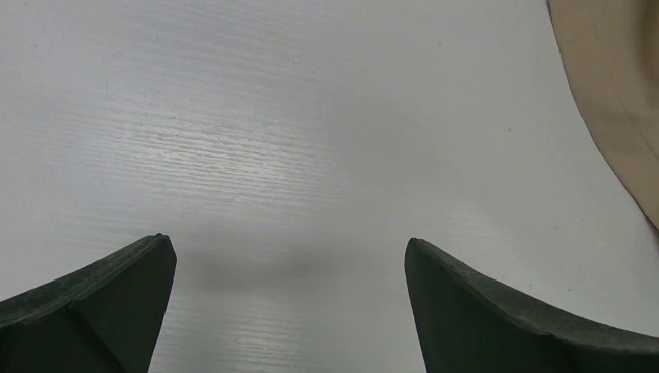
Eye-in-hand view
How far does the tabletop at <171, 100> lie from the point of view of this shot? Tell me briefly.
23.1 cm, roughly.
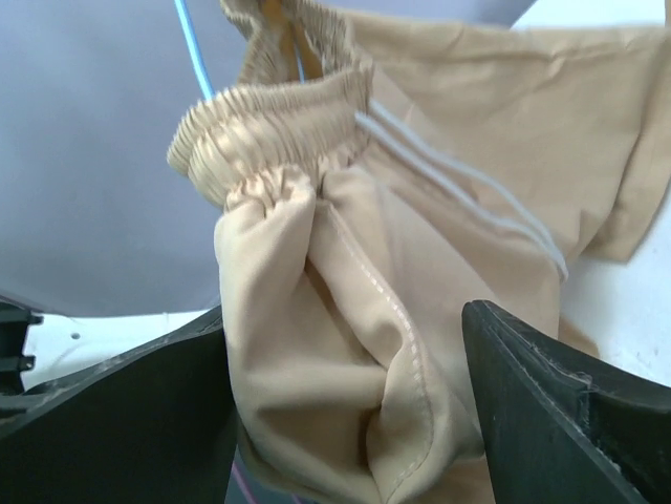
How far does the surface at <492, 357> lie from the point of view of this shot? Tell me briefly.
11.1 cm, roughly.
